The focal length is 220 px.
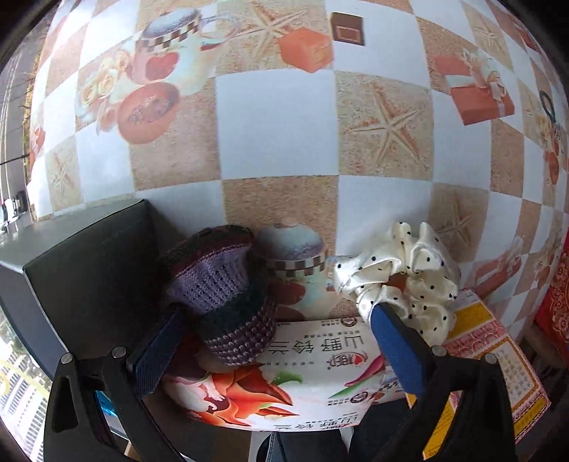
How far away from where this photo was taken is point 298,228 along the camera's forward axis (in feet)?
0.42

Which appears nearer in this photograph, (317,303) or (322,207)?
(322,207)

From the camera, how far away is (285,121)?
0.10 meters

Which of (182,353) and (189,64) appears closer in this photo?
(189,64)

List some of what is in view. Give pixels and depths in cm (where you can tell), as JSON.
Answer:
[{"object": "desk", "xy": [277, 128], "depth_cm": 10.5}, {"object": "purple-and-dark knitted woollen hat", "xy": [223, 298], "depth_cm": 10.3}, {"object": "cream polka-dot satin scrunchie", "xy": [398, 277], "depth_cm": 11.0}, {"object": "dark grey cardboard box", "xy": [82, 280]}]

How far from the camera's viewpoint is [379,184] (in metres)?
0.12

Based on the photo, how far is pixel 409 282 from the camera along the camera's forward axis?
0.352ft

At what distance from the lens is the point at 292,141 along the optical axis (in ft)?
0.35

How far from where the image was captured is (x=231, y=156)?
11.2 cm

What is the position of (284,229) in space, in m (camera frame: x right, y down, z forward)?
(0.003, -0.007, 0.129)

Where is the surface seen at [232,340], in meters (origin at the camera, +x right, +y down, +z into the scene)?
(-0.024, 0.050, 0.102)

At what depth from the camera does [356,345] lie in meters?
0.12

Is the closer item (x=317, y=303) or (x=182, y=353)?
(x=182, y=353)

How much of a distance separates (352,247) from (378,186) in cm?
4.1

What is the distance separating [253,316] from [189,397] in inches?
3.26

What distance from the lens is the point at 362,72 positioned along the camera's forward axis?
8.8 cm

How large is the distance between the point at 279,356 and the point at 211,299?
0.192 feet

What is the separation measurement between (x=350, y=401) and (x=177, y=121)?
0.20 meters
